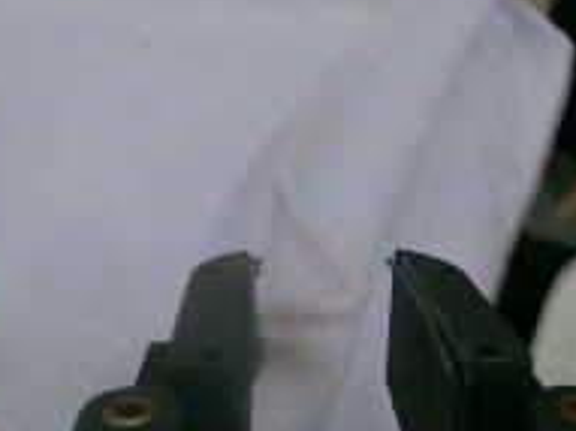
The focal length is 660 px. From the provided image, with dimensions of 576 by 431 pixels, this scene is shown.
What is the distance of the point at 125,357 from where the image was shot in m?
0.165

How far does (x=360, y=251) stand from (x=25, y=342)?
0.110 metres

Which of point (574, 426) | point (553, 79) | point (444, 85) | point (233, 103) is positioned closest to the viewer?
point (574, 426)

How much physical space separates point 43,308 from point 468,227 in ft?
0.546

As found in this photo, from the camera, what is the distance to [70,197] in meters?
0.186

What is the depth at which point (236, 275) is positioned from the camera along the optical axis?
101 millimetres

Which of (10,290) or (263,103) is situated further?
(263,103)

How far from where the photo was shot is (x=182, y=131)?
0.733 ft

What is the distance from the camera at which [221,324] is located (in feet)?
0.274

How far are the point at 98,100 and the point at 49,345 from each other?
91mm

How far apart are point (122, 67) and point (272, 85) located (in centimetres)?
6.0

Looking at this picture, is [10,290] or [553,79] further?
[553,79]

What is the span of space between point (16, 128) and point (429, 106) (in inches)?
6.79

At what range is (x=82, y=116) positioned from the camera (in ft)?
0.684

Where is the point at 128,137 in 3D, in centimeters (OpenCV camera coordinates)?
(-5.2, -2.5, 21.1)

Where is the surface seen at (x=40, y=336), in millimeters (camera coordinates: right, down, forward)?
(-62, 30, 158)

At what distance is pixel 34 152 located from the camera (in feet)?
0.627

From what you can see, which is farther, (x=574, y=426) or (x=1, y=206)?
(x=1, y=206)

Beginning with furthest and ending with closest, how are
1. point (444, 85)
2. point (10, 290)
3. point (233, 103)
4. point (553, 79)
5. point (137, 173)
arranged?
point (553, 79)
point (444, 85)
point (233, 103)
point (137, 173)
point (10, 290)

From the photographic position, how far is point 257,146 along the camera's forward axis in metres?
0.234

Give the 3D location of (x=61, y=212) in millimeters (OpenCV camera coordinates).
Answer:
(-64, -1, 182)

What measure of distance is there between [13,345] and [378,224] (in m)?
0.127

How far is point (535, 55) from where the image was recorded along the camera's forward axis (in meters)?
0.369
